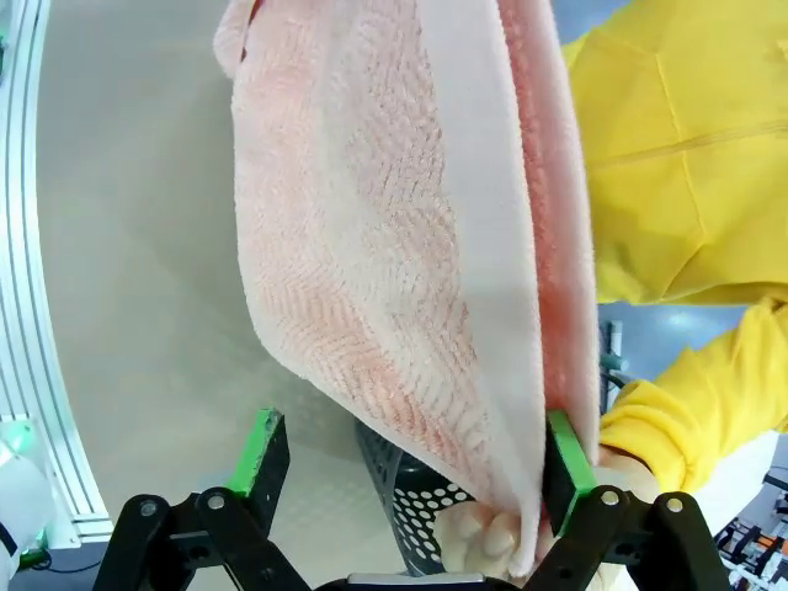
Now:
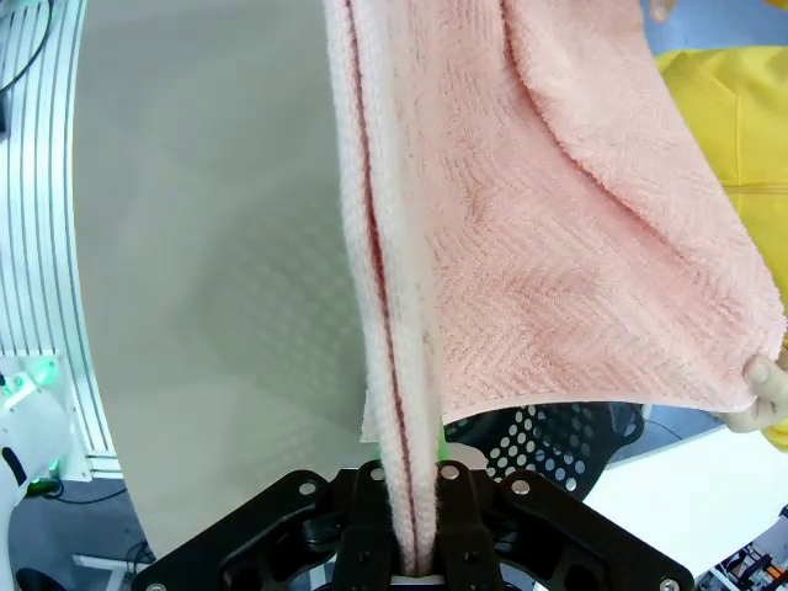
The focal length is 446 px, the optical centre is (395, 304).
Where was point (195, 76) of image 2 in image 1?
[157, 119]
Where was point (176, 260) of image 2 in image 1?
[152, 305]
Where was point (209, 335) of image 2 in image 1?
[193, 379]
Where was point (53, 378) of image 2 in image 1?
[30, 443]
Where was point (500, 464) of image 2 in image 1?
hidden
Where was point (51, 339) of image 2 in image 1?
[23, 402]
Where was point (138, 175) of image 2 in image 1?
[107, 222]
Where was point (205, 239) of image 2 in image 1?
[179, 281]
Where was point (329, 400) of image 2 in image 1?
[319, 431]
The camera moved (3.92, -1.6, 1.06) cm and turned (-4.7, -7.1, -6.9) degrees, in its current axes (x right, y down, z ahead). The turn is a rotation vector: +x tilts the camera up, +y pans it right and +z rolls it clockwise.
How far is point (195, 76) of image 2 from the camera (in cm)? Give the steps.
In image 1: (157, 119)
Lens distortion: too large to triangulate
Depth by eye ≈ 41.9 cm
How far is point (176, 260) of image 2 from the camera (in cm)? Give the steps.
In image 1: (152, 305)
Lens distortion: too large to triangulate
Depth by eye ≈ 46.5 cm
